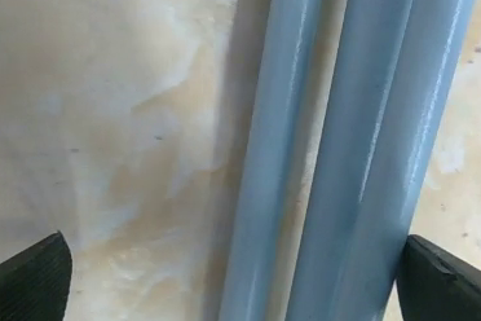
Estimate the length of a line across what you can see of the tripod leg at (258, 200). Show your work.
Physical span ≈ 1.2 cm
Edges: (238, 197), (282, 204)
Span in the image = sqrt((282 - 238)^2 + (204 - 197)^2) = 45 px
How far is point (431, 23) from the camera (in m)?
0.120
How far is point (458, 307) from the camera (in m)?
0.110
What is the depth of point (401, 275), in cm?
14.5
